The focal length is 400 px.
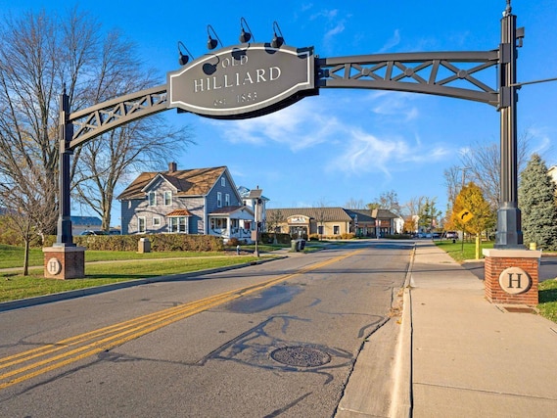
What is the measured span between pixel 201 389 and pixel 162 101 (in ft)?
30.2

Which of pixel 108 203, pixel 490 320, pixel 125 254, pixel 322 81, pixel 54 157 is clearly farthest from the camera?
pixel 108 203

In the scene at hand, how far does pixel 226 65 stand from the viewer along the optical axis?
10845 millimetres

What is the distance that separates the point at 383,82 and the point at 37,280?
38.2 feet

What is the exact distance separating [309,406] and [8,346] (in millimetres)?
4685

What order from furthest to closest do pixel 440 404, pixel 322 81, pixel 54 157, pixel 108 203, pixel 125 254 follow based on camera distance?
pixel 108 203
pixel 54 157
pixel 125 254
pixel 322 81
pixel 440 404

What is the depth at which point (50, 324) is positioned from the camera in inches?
286

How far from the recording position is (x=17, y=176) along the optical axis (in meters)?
16.4

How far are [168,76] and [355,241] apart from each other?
5526 cm

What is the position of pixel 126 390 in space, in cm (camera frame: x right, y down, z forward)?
(-163, 194, 431)

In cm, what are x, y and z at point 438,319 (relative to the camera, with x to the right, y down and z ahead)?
(281, 195, 715)

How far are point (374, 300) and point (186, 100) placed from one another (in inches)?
288

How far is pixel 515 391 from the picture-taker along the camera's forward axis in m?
4.02

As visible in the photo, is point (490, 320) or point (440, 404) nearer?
point (440, 404)

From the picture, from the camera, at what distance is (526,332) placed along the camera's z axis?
20.5 ft

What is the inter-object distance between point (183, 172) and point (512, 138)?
39.6 metres

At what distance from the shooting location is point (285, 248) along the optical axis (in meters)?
38.3

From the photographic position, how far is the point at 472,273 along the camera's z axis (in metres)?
15.3

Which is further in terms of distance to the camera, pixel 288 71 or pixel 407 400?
pixel 288 71

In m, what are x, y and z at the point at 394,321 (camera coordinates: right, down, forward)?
(2.24, 2.17, 7.81)

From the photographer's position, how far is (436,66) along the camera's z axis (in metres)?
9.20

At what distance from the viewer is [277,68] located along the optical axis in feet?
33.3

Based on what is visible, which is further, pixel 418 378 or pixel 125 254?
pixel 125 254
